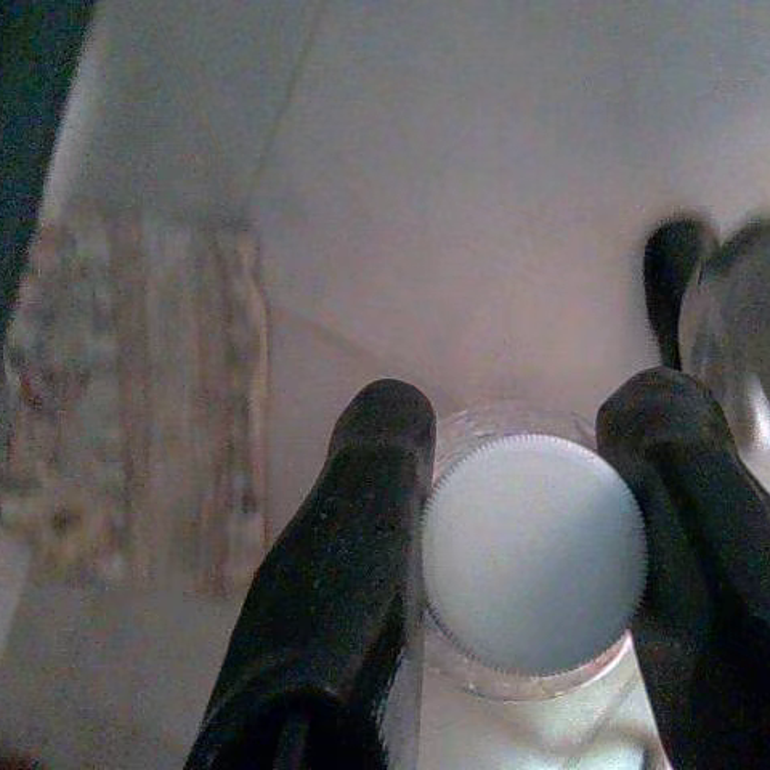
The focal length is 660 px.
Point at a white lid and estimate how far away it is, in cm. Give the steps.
Pixel: (534, 549)
Edges: (534, 435), (534, 674)
Span in the image = 674 - 435 = 239 px
Actual span: about 2.7 cm
Distance from the camera = focal length * actual span / span in the image = 660 * 2.7 / 239 = 7.5 cm
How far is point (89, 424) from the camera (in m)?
0.60
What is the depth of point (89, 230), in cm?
57.7
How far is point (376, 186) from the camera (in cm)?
58.6
